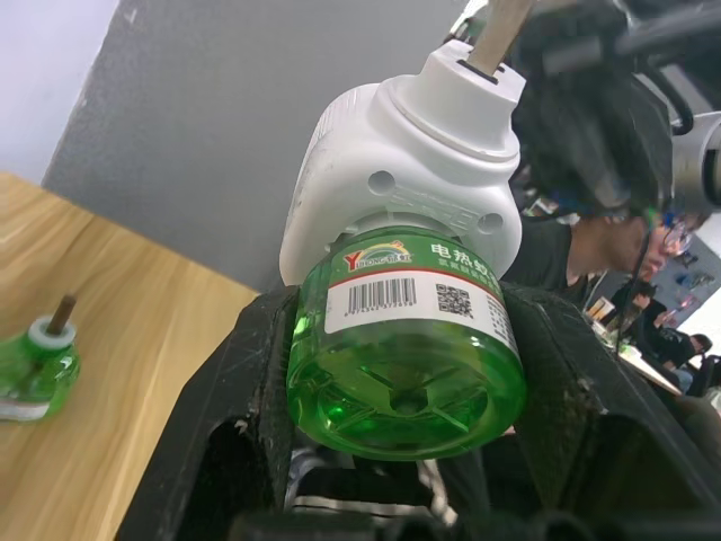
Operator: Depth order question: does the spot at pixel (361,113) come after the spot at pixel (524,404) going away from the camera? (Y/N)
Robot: Y
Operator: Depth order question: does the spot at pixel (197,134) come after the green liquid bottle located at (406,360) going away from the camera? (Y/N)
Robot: Y
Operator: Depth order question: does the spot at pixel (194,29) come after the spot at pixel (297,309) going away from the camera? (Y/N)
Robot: Y
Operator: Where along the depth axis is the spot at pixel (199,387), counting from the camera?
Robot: 6.6 centimeters
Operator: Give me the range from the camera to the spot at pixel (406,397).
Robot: 7.7 centimeters
